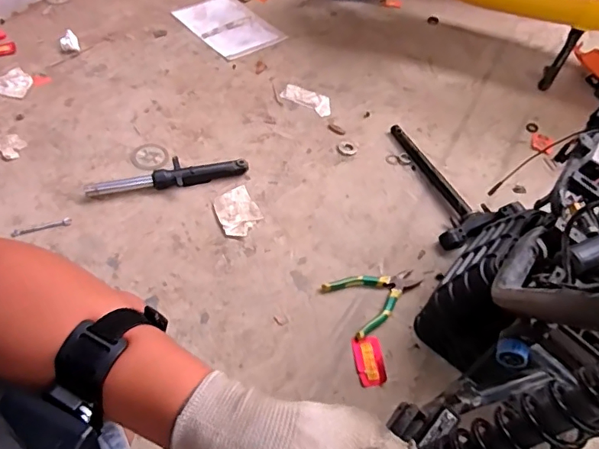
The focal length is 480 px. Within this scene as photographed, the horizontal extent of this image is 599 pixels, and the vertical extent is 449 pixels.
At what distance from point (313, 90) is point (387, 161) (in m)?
0.33

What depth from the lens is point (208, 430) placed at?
253 millimetres

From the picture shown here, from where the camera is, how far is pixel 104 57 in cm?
135.9

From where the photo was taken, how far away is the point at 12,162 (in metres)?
1.04

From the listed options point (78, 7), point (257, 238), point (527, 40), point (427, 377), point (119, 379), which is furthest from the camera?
point (527, 40)

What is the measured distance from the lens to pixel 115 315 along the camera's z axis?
12.02 inches

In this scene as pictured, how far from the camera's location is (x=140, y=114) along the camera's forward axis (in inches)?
48.51

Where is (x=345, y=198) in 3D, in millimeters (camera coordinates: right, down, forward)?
(105, -59, 1144)

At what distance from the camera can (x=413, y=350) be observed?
3.016ft

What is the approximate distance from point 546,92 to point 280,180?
3.112ft

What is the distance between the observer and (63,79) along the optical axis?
50.40 inches

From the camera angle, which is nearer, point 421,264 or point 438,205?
point 421,264

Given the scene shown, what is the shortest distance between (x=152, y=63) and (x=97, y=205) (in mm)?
575

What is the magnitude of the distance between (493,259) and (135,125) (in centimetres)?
89.5

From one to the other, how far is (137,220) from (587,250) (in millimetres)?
805

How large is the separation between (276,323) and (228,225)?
25.2cm

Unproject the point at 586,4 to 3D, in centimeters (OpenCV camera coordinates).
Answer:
(79.0, -61.3, 144.5)

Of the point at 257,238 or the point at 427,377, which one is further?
the point at 257,238

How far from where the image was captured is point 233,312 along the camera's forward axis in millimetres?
907

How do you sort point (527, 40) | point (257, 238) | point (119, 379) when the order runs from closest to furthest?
point (119, 379), point (257, 238), point (527, 40)

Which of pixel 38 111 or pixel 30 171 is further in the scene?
pixel 38 111

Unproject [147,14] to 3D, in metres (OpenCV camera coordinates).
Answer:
(-0.508, -0.699, 1.547)

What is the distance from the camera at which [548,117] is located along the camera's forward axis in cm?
147.3
